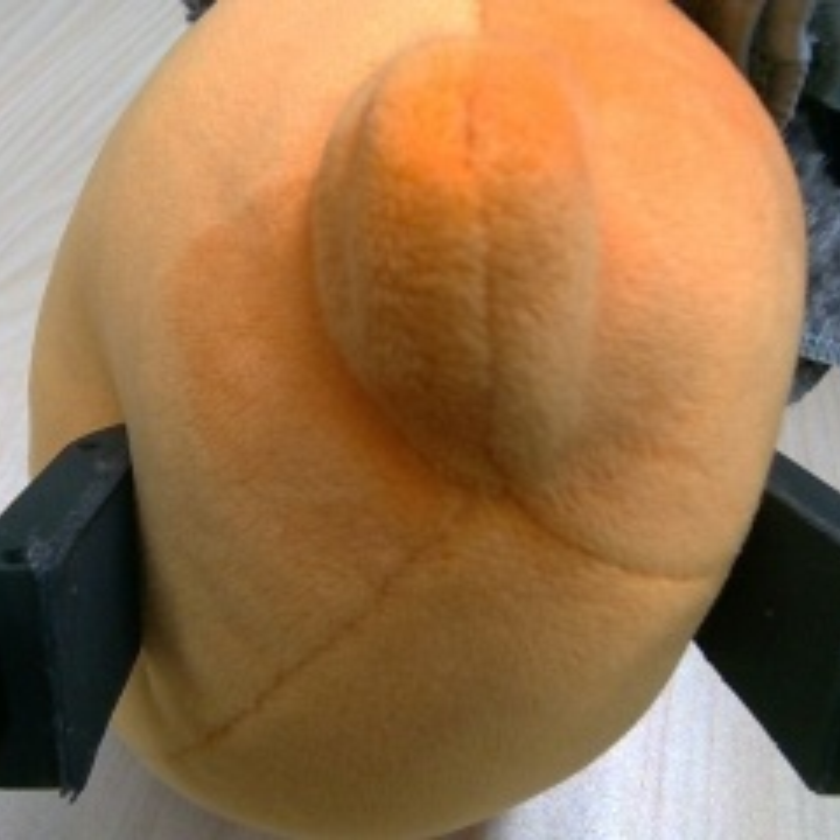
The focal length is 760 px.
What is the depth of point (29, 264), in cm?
24.2
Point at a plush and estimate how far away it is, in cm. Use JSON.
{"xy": [421, 313], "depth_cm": 5.8}
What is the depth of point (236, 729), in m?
0.07
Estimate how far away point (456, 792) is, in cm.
7.5
